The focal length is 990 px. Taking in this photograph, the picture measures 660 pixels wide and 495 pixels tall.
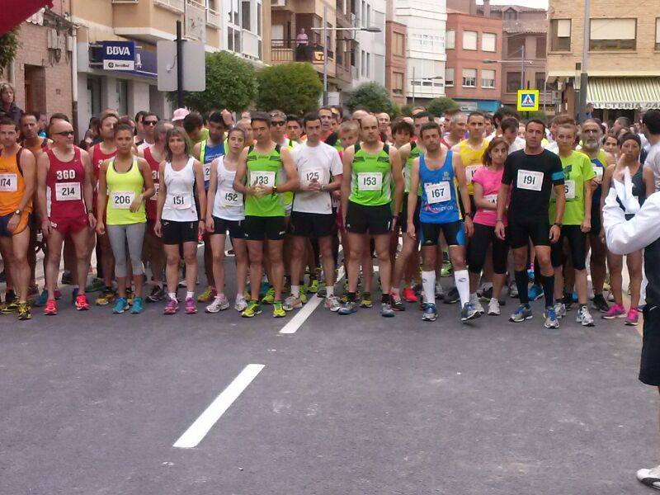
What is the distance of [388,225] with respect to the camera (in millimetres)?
9820

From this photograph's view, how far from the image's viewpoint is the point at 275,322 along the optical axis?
9.33 m

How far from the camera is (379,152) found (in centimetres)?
975

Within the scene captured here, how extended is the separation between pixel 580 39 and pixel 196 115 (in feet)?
131

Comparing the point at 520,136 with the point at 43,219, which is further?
the point at 520,136

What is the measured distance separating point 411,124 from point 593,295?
8.74 feet

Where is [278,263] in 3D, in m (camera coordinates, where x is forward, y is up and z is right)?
(9.94, -0.16, -0.52)

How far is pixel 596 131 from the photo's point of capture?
393 inches

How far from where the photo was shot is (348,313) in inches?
382

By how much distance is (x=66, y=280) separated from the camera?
1141 cm

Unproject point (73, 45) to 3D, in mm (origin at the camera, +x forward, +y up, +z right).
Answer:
(24859, 5061, -6448)

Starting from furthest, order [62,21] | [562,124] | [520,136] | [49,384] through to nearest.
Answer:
1. [62,21]
2. [520,136]
3. [562,124]
4. [49,384]

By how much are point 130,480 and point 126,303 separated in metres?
5.13

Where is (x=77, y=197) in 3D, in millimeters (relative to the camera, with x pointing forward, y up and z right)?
(9875, 497, -2520)

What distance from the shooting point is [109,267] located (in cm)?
1053

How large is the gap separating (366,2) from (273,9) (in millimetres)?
25730

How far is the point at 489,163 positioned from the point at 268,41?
116 ft

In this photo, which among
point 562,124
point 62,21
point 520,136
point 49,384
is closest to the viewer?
point 49,384

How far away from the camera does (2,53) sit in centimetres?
1359

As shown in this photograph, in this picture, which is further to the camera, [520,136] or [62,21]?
[62,21]

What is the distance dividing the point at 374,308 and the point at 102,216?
9.58 feet

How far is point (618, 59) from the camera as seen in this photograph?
46.7 meters

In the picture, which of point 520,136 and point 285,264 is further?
point 520,136
